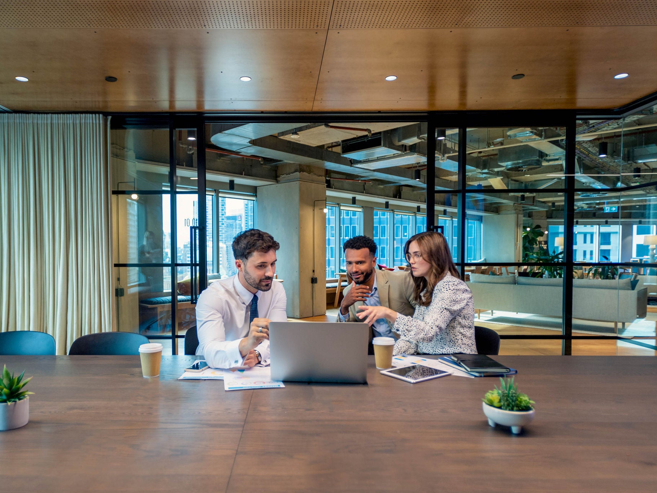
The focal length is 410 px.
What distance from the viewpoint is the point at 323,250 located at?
26.5 feet

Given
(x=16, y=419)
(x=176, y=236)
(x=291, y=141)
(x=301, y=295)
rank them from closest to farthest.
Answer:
(x=16, y=419)
(x=176, y=236)
(x=291, y=141)
(x=301, y=295)

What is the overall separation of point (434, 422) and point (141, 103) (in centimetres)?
338

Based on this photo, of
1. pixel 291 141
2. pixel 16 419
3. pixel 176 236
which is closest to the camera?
pixel 16 419

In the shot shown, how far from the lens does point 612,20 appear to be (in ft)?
7.25

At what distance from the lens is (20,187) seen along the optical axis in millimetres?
3649

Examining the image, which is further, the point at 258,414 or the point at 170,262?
the point at 170,262

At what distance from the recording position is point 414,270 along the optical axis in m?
2.39

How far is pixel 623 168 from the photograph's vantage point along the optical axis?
3733 mm

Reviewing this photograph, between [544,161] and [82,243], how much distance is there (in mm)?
4308

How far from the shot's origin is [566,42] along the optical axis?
8.06ft

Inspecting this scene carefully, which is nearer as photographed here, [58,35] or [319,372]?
[319,372]

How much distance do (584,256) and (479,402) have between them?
10.00 feet

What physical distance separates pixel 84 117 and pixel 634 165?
192 inches

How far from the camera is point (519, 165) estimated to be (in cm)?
385

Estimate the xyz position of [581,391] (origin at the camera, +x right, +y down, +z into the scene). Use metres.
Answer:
(0.96, 0.55, 1.59)

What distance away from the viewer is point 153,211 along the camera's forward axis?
3.88 m

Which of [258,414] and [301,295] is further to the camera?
[301,295]

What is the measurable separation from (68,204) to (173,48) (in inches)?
80.5

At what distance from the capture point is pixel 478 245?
156 inches

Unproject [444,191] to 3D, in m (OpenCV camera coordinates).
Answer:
(1.13, -0.53, 4.02)

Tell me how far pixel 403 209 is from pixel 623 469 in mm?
11132

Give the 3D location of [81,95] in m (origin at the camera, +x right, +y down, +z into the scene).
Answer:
(-1.97, -1.20, 3.26)
